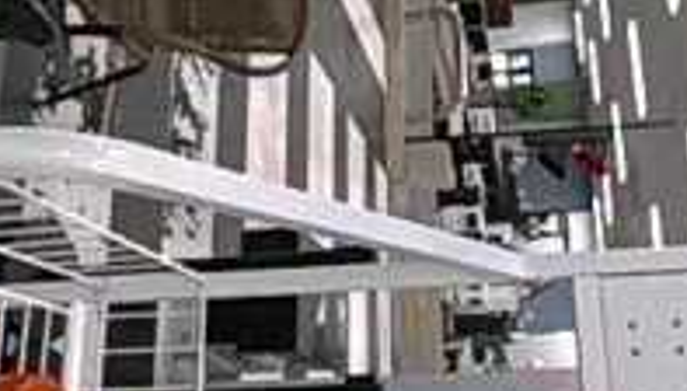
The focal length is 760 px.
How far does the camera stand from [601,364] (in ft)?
1.433

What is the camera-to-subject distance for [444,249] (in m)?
0.412

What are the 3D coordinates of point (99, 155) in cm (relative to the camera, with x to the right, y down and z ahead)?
(-9.0, -1.5, 28.4)

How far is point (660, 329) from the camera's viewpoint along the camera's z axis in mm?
436

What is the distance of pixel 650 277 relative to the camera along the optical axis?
17.61 inches

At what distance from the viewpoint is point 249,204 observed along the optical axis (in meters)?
0.330

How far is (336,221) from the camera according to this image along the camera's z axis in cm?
36.5

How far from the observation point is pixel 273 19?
1944 millimetres

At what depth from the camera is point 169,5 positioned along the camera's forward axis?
6.432 ft

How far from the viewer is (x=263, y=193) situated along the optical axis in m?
0.338
